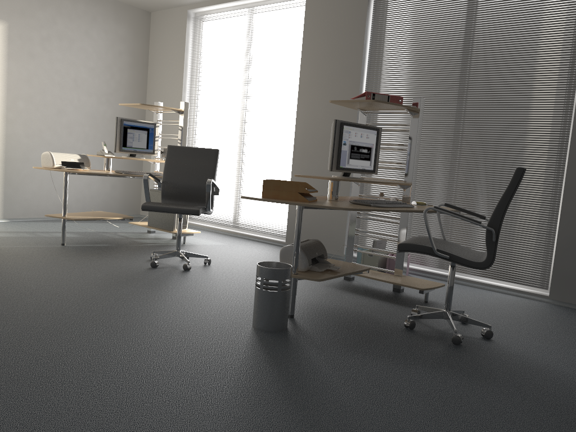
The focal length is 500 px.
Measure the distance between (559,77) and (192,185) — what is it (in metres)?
3.25

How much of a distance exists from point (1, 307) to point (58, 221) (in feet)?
12.1

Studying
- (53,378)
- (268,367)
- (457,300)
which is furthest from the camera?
(457,300)

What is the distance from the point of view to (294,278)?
3.10 metres

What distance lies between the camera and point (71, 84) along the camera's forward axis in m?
6.45

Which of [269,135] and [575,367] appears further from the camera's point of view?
[269,135]

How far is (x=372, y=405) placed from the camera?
204 cm

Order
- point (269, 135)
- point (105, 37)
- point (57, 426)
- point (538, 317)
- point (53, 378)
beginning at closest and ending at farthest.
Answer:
1. point (57, 426)
2. point (53, 378)
3. point (538, 317)
4. point (269, 135)
5. point (105, 37)

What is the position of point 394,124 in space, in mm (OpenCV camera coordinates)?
(863, -744, 4062)

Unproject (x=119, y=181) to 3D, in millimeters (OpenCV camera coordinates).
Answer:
(-2427, -490, 7187)

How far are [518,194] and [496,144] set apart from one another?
0.49 m

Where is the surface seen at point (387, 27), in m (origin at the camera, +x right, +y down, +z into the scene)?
(1.00, -1.90, 5.05)

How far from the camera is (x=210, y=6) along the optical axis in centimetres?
652

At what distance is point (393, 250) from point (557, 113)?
191cm

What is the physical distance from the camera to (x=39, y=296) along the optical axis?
10.3ft

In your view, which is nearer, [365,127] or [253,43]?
[365,127]

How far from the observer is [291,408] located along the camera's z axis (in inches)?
77.3

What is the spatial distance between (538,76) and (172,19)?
4889 millimetres

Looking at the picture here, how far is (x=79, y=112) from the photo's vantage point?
21.6 feet

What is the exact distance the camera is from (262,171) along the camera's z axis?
6.28 meters

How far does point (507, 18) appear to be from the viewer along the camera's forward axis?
14.3 ft

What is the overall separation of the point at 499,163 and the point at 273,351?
2.94m
